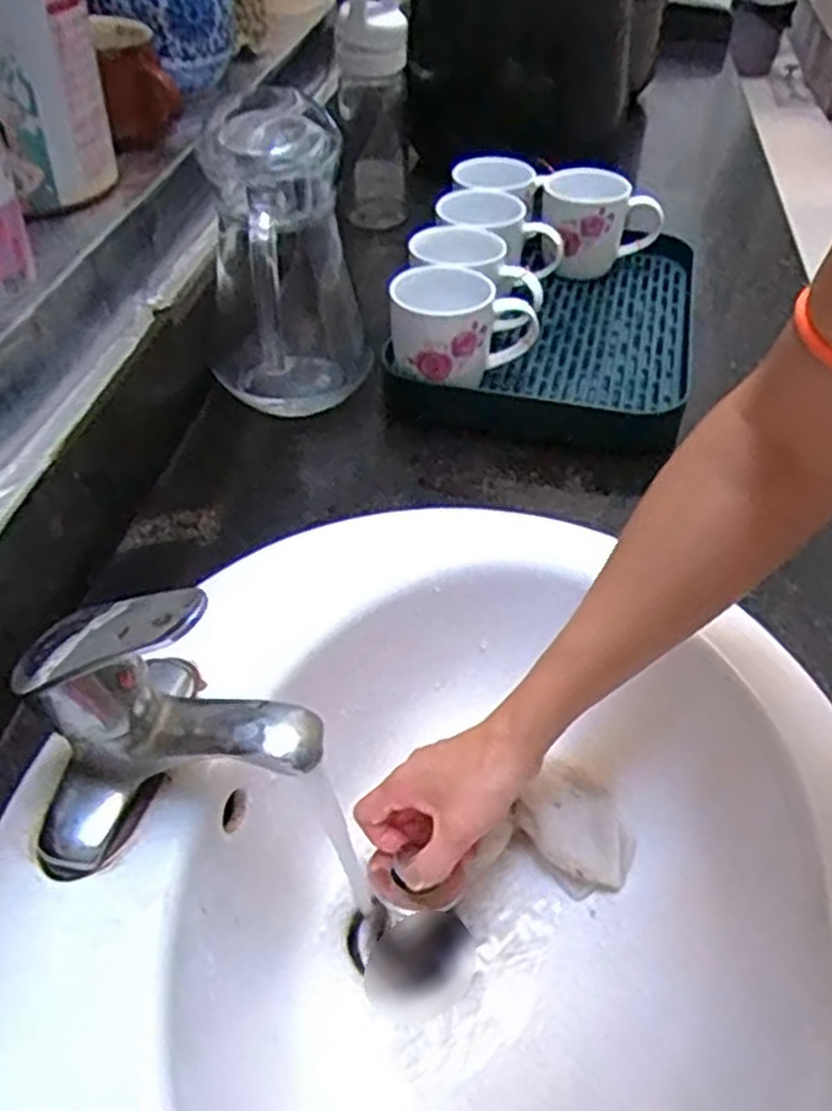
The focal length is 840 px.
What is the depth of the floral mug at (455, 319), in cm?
66.8
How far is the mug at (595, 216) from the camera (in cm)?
80.7
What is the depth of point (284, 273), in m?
0.587
